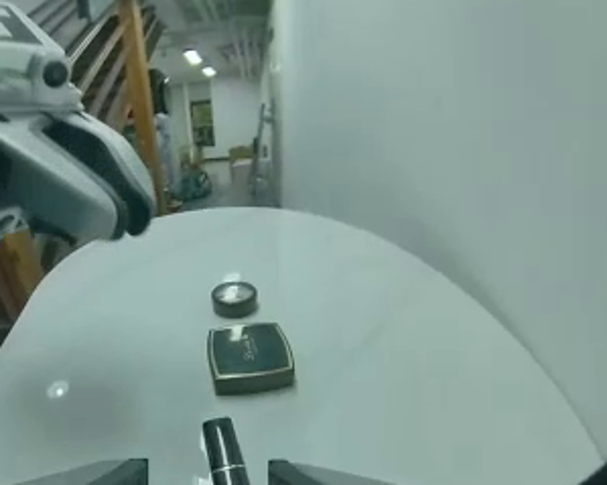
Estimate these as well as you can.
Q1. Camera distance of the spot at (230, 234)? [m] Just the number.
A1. 0.532

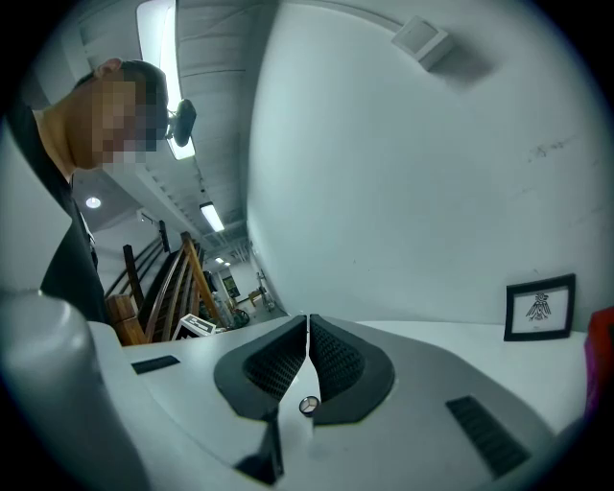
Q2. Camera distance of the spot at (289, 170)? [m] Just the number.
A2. 0.707

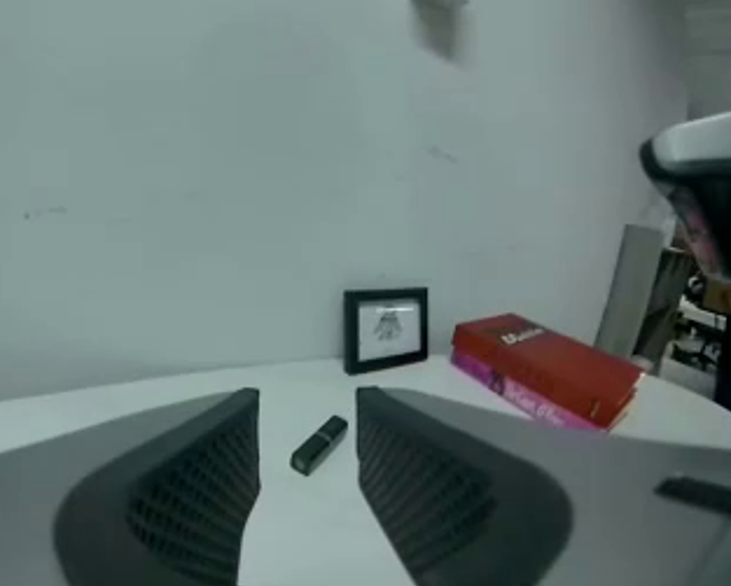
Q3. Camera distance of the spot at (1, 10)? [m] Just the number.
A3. 0.155

